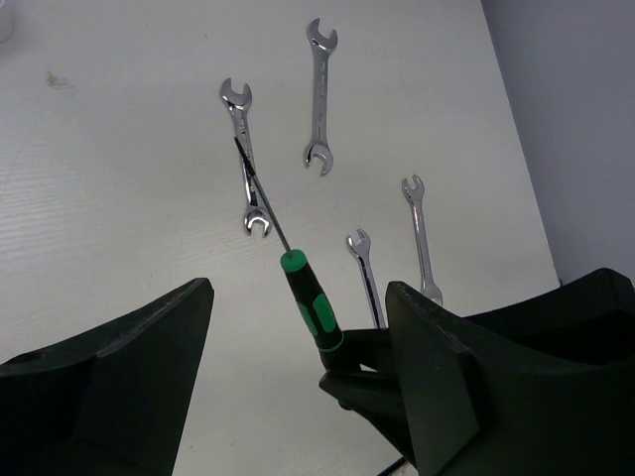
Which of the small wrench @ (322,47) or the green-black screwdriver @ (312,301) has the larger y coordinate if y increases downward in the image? the green-black screwdriver
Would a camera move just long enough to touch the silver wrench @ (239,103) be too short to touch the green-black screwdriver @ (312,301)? no
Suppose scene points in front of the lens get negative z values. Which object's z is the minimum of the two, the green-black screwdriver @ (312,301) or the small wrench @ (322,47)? the small wrench
